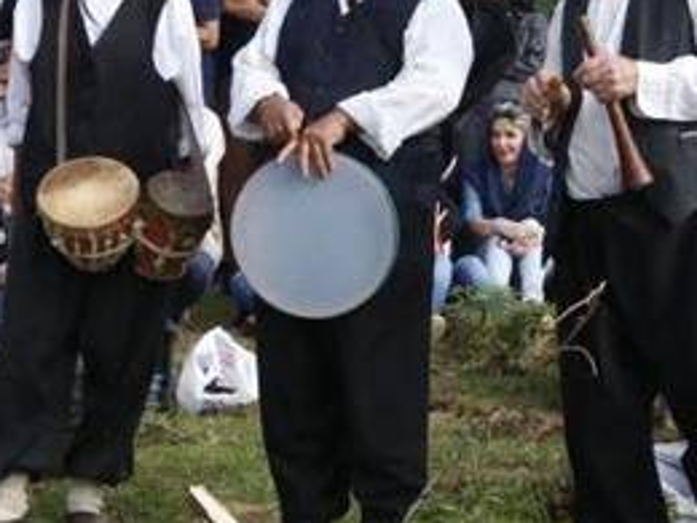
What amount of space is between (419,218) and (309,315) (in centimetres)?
43

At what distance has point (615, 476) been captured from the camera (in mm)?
6327

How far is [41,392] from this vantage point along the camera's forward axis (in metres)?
7.16

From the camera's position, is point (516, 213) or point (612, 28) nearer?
point (612, 28)

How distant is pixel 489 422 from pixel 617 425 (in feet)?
9.51

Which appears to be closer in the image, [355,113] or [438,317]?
[355,113]

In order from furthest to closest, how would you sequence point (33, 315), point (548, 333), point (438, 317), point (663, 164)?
point (438, 317) > point (548, 333) > point (33, 315) > point (663, 164)

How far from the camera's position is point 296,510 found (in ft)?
22.6

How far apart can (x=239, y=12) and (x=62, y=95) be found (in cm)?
393

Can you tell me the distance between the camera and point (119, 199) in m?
6.92

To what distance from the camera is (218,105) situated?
1053 cm

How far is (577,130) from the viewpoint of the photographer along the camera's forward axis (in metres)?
6.13

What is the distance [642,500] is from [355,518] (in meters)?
1.49

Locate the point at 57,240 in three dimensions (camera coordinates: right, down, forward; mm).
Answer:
(-889, -65, 6911)

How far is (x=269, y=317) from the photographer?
6.84 m

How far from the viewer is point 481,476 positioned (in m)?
8.09

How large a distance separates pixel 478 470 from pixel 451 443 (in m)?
0.61

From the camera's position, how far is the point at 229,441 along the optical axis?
29.1ft

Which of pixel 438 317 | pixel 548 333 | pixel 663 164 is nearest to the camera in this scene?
pixel 663 164

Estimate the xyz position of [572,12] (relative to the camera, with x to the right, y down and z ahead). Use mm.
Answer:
(615, -685, 6203)

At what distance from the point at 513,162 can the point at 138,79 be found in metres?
5.06

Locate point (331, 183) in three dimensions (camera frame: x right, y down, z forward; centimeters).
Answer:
(-5, -23, 654)

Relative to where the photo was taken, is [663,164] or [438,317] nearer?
[663,164]
